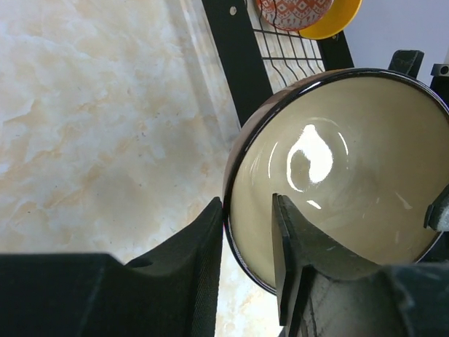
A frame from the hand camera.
The left/right displacement of the yellow-orange bowl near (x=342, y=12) relative to the tool tip is 5 in right.
Seen from the camera, the yellow-orange bowl lies at a depth of 18 in.
